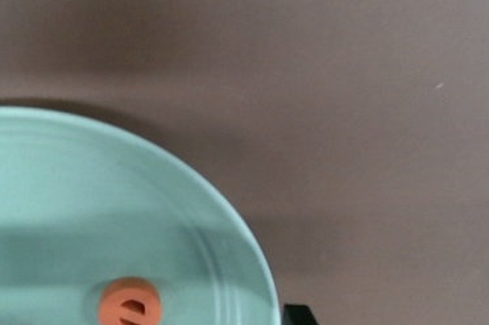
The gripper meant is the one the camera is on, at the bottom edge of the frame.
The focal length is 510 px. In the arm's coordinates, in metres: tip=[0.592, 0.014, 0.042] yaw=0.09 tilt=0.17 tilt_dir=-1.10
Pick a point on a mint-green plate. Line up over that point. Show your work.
Mint-green plate: at (16, 209)
Where the gripper would land: (135, 253)
Offset right in the image ≈ -0.044 m
Offset up in the image ≈ 0.020 m
Image right, in the arm's axes = (cos(yaw), sin(yaw)) = (cos(0.09), sin(0.09)) = (0.996, 0.090)
Image up, in the arm's axes = (-sin(yaw), cos(yaw)) = (-0.090, 0.996)
Move = offset right · image right + offset up · image up = -0.044 · (0.996, 0.090) + 0.020 · (-0.090, 0.996) = (-0.046, 0.016) m
New position = tip + move = (0.592, 0.014) + (-0.046, 0.016) = (0.546, 0.030) m
Distance to move = √((-0.046)² + 0.016²) = 0.049 m
Lined up to begin with (within 0.02 m)? 0.049 ≥ 0.02, so no
